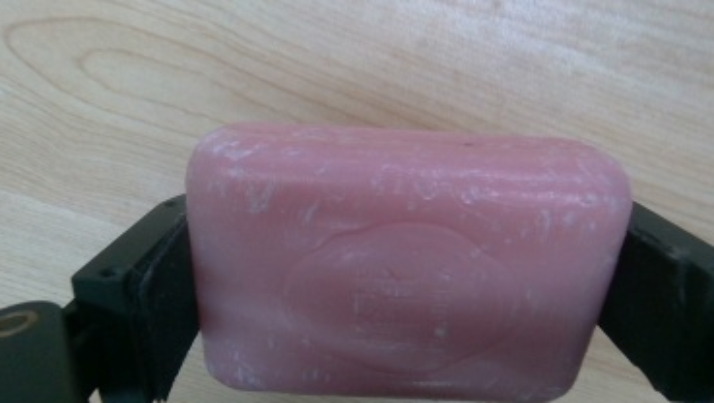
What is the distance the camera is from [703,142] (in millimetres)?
118

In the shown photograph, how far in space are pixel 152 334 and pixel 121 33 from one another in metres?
0.09

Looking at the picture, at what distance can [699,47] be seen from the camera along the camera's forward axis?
0.11m

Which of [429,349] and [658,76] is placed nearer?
[429,349]

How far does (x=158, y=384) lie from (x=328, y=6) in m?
0.10

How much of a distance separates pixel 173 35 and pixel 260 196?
78 mm

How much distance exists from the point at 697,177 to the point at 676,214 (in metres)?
0.01

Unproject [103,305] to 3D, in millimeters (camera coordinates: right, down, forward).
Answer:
(-37, 15, 63)

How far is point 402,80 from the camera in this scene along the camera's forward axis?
0.389 ft

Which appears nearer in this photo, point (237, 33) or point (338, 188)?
point (338, 188)

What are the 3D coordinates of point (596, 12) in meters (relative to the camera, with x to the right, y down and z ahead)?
(0.064, -0.051, 0.110)

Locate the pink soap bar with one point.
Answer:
[408,260]

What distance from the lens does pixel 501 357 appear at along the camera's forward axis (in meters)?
0.08

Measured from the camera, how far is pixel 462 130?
0.12 metres

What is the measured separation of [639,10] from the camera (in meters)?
0.11

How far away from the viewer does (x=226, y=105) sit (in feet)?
0.41

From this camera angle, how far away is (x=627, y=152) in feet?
0.39
